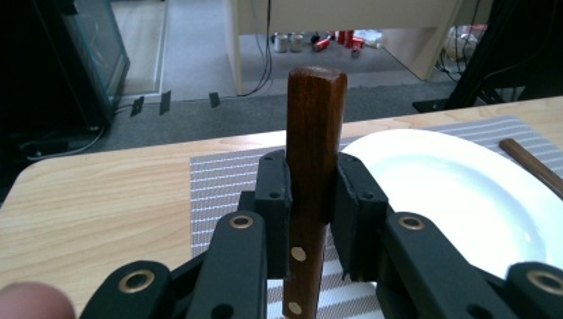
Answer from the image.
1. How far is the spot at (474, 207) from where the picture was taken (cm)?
I'd estimate 28.5 cm.
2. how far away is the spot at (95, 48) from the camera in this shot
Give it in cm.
Roughly 129.9 cm from the viewpoint.
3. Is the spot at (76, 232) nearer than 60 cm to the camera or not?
Yes.
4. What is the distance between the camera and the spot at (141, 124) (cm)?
It's roughly 143.0 cm from the lens.
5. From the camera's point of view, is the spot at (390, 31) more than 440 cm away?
No.
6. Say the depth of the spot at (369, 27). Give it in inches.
62.3 in or so.
